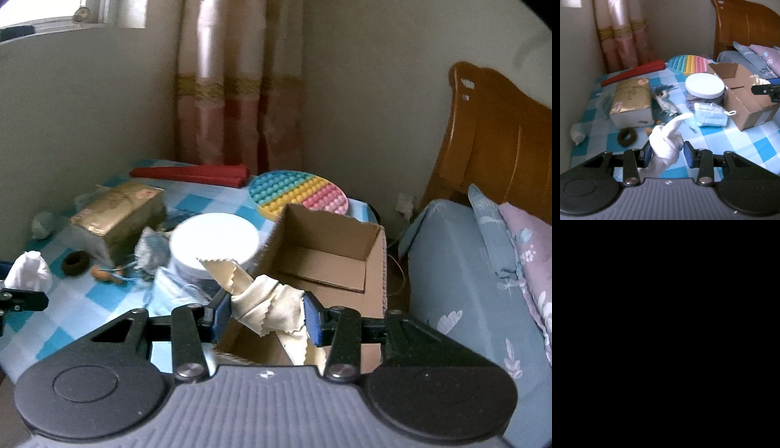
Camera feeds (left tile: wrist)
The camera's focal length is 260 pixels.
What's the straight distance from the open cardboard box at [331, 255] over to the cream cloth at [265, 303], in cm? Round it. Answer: roughly 23 centimetres
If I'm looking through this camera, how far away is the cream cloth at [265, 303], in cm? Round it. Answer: It's 14 centimetres away.
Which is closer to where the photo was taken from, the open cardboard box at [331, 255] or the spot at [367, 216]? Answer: It looks like the open cardboard box at [331, 255] is nearer.
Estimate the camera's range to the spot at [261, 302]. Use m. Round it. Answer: Its depth is about 0.14 metres.
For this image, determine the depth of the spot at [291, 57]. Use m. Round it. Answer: That's 0.76 metres.
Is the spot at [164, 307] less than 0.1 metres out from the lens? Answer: no
